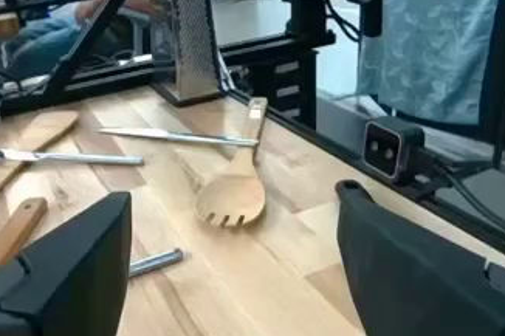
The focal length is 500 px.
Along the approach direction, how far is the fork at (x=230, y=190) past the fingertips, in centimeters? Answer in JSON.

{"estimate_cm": 32.1}

